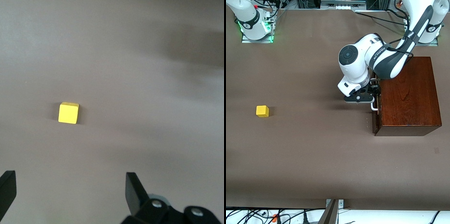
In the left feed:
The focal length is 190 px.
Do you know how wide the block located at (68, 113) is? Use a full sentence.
A gripper closing on the block located at (68, 113) needs an opening of about 5.5 centimeters.
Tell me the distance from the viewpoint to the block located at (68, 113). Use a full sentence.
The camera is separated from the block located at (68, 113) by 51.3 centimeters.
